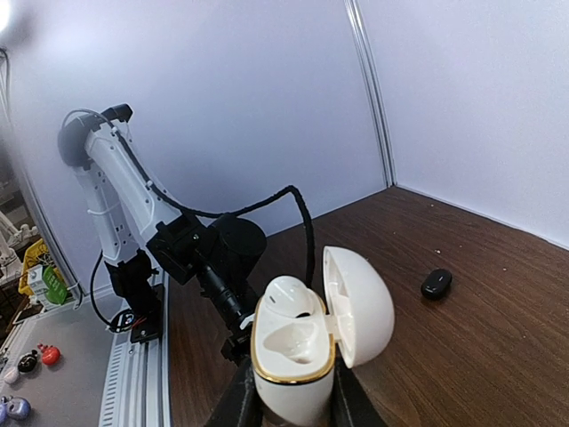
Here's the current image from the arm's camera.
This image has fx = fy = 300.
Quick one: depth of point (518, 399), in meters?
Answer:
approximately 0.220 meters
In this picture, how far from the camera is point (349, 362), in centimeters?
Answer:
approximately 7.5 centimeters
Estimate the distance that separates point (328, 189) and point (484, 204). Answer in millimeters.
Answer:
approximately 444 millimeters
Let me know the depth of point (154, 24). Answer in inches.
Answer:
approximately 23.6 inches
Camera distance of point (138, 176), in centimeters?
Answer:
approximately 37.0 centimeters
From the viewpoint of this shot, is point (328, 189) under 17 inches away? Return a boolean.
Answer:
false
